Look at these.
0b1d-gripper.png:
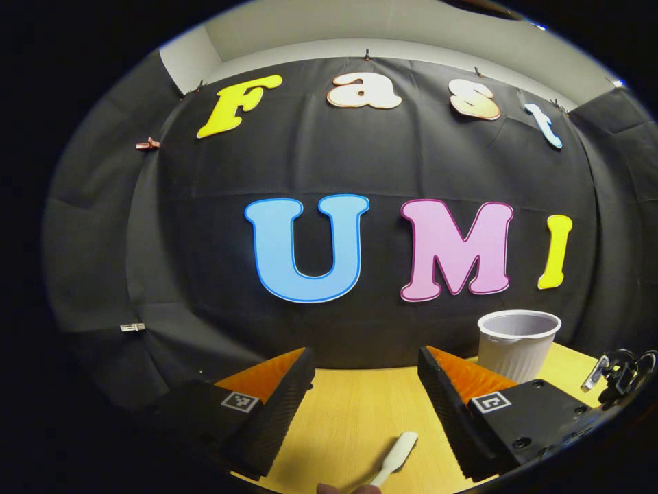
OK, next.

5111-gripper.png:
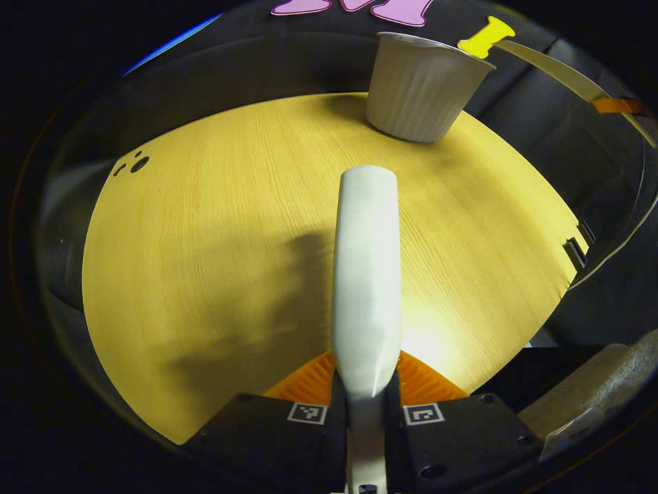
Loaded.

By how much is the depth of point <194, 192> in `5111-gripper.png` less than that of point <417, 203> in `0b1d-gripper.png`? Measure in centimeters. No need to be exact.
27 cm
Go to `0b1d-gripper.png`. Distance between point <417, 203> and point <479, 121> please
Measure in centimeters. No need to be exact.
Approximately 41 cm
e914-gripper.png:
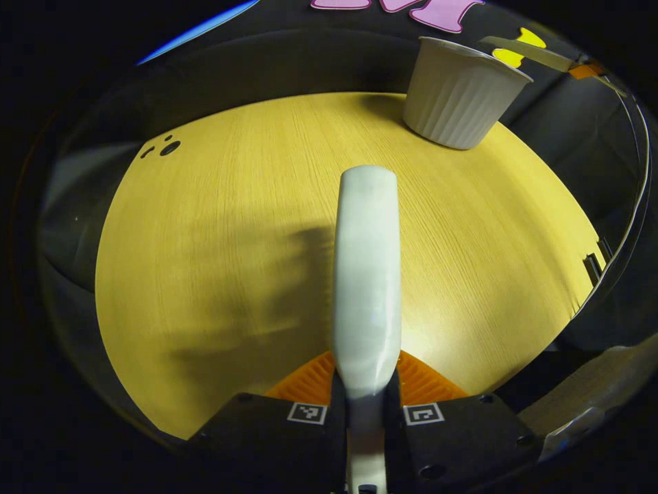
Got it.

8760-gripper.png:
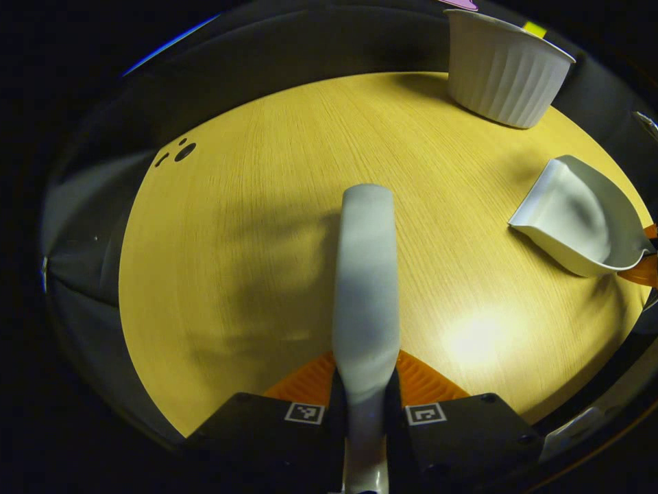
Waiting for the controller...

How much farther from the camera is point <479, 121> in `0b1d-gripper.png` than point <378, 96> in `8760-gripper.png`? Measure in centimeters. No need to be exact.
21 cm
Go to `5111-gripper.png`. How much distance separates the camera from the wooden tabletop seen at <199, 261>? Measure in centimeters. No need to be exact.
Approximately 19 cm
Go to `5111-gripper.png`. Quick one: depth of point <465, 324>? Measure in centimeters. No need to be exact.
Approximately 17 cm
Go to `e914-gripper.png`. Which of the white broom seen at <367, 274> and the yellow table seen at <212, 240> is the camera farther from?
The yellow table
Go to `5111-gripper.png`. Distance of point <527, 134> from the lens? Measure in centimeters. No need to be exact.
Approximately 42 cm
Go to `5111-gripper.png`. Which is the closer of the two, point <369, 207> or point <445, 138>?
Point <369, 207>
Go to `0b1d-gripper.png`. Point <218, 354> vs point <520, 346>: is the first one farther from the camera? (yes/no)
Yes
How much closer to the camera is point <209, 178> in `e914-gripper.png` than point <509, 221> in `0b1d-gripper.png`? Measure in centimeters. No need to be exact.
23 cm
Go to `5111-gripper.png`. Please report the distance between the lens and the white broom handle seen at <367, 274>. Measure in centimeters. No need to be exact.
Approximately 10 cm
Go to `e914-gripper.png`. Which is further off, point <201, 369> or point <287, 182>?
Point <287, 182>
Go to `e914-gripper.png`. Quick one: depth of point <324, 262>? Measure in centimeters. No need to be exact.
Approximately 19 cm
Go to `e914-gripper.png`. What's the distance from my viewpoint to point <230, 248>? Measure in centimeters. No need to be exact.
Approximately 20 cm
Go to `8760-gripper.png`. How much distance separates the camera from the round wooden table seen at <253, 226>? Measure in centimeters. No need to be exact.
Approximately 19 cm
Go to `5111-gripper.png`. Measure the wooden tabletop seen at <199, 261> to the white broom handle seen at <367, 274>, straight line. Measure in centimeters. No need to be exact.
Approximately 17 cm
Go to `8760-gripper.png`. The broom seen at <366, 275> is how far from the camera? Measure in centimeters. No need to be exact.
Approximately 11 cm
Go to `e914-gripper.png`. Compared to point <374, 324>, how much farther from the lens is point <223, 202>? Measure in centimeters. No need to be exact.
Approximately 13 cm
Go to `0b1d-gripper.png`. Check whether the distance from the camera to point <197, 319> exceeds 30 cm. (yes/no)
Yes
